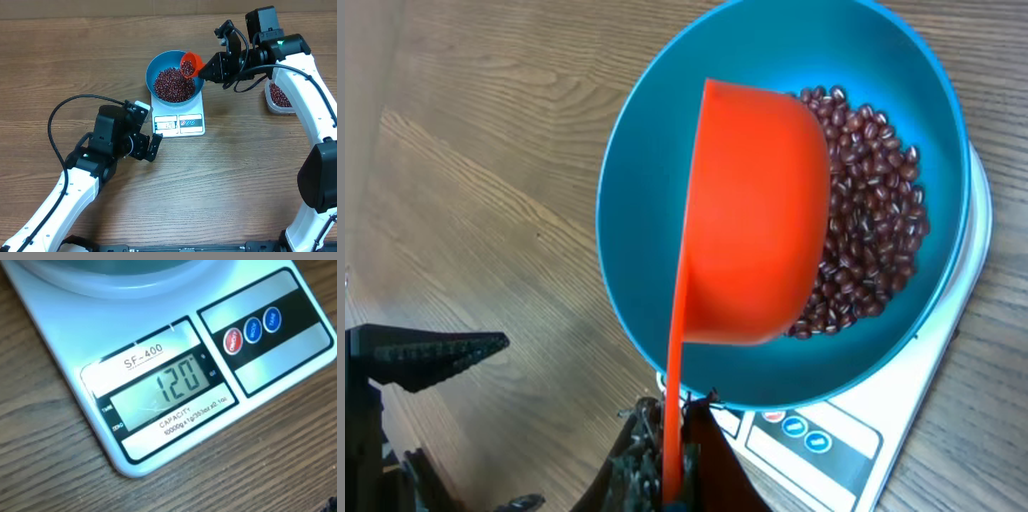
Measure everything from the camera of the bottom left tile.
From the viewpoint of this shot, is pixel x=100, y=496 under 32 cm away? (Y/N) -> Y
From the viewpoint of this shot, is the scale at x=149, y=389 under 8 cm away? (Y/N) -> N
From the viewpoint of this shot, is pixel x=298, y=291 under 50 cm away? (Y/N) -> Y
